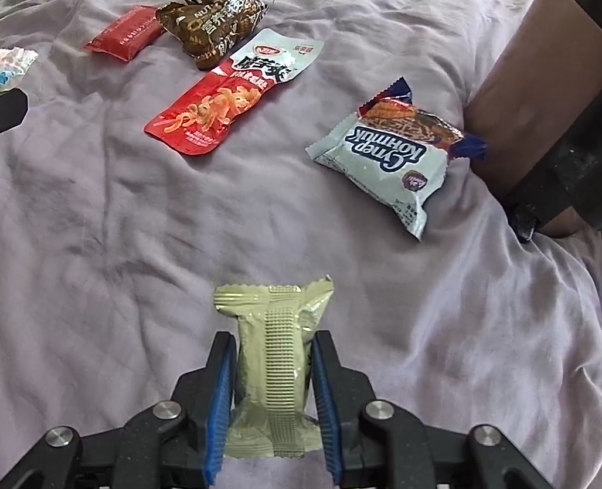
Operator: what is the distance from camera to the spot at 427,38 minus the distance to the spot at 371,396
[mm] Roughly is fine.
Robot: Around 187 mm
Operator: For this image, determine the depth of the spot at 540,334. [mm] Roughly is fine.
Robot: Around 173 mm
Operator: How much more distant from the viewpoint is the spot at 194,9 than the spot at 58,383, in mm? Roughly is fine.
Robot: Around 98 mm
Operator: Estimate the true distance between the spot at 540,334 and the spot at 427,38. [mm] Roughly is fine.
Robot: Around 253 mm
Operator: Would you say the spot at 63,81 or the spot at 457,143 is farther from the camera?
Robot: The spot at 63,81
